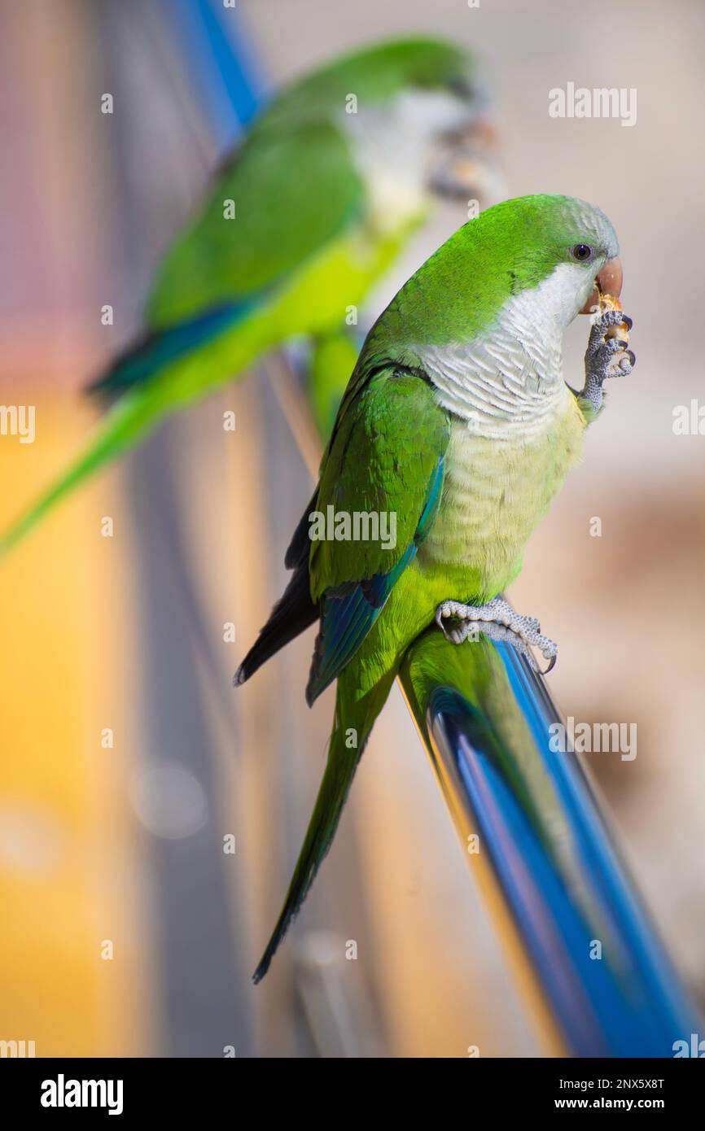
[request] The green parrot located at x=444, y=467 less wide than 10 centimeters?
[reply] yes
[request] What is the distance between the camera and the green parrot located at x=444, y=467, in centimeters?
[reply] 47.4 centimeters
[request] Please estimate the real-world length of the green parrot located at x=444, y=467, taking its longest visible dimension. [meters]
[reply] 0.275 meters
